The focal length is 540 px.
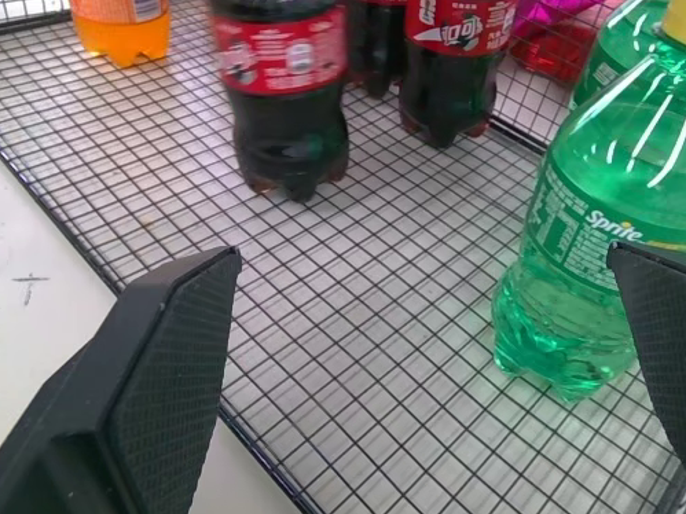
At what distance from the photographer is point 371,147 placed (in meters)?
0.361

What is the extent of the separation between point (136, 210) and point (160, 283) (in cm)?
23.8

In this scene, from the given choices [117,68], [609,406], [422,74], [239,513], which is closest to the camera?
[239,513]

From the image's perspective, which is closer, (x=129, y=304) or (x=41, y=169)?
(x=129, y=304)

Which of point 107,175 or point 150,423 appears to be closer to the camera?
point 150,423

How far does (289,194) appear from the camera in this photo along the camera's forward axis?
309 millimetres

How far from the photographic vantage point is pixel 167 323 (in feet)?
0.239

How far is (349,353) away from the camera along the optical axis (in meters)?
0.250

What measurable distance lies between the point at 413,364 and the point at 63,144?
0.250m

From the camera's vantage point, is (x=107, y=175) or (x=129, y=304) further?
(x=107, y=175)

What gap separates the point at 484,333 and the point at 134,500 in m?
0.220

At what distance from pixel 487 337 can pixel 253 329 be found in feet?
0.366

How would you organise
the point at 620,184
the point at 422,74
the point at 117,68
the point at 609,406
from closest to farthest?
the point at 620,184, the point at 609,406, the point at 422,74, the point at 117,68

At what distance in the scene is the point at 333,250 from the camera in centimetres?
29.5

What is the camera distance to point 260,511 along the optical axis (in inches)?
7.93

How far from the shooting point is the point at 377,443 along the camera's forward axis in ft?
0.729

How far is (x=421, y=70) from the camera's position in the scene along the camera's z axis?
1.041ft

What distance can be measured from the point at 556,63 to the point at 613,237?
32.4 centimetres

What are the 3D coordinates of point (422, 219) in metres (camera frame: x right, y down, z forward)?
(0.047, -0.023, 0.320)

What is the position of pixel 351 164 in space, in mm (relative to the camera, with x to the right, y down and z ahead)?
(6, -60, 348)

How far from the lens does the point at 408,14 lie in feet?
1.009

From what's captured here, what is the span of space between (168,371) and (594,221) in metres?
0.138

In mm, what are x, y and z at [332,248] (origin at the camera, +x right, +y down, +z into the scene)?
(-6, -5, 296)
